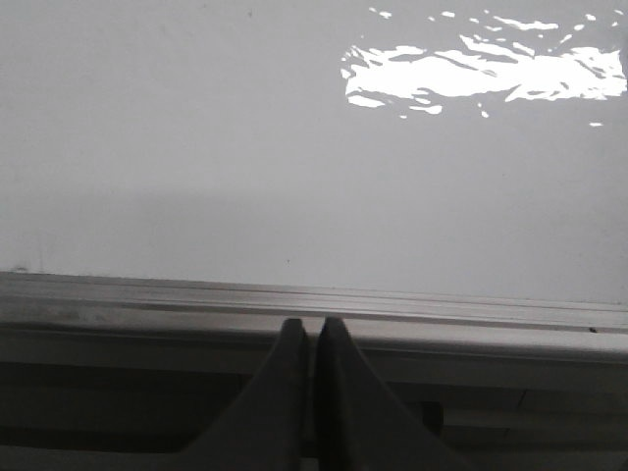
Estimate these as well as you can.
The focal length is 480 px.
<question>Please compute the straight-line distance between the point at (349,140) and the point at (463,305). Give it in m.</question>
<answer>0.078 m</answer>
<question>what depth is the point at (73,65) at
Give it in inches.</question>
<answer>7.9 in</answer>
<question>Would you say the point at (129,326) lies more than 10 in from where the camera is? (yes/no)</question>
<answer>no</answer>
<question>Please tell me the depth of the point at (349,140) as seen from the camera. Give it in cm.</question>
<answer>19.5 cm</answer>
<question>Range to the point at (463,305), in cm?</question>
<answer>18.5 cm</answer>
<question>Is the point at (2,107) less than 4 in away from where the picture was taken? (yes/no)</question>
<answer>no</answer>
